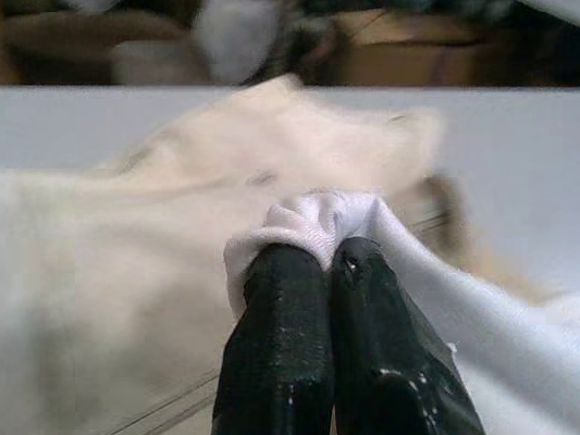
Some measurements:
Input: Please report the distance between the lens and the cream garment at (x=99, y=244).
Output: The depth is 0.235 meters.
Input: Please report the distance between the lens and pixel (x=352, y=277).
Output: The depth is 0.075 meters.
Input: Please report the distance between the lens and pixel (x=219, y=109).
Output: The depth is 0.385 meters.
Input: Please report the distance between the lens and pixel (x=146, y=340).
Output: The depth is 0.198 meters.
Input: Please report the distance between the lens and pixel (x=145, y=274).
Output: The depth is 0.224 meters.
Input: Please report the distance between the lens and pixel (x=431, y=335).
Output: The depth is 0.068 meters.
